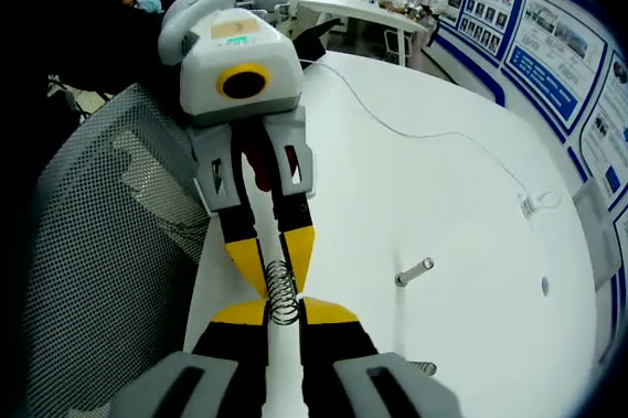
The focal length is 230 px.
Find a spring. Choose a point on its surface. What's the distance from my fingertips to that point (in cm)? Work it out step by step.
Where the fingertips would meet: at (292, 296), depth ≈ 12.5 cm
Spring: at (279, 280), depth ≈ 13.9 cm
Ahead = object depth − fingertip depth = 13.9 − 12.5 = 1.4 cm
Right of the fingertips ≈ -0.8 cm
Down from the fingertips ≈ -0.5 cm
Total distance = √(ahead² + right² + down²) = √(1.4² + (-0.8)² + (-0.5)²) = 1.7 cm
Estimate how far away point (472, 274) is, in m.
0.226
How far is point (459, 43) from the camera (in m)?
2.080
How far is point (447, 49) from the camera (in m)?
2.387
